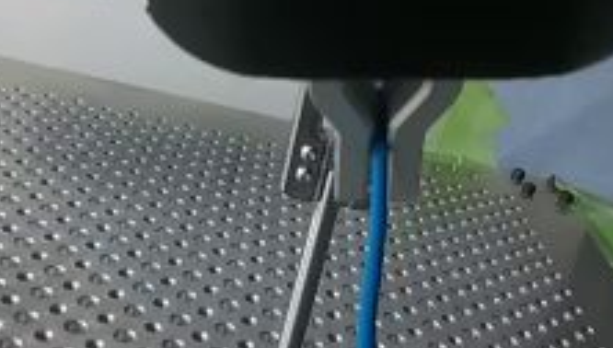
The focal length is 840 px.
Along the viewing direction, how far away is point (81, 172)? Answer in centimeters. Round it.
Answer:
48 centimeters
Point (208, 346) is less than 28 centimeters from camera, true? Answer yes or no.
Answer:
no
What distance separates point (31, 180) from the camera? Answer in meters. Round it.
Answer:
0.46 meters
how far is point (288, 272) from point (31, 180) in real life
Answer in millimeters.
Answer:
151 millimeters
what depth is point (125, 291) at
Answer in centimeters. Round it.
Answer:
38 centimeters
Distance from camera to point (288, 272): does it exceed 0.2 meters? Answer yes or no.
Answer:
yes
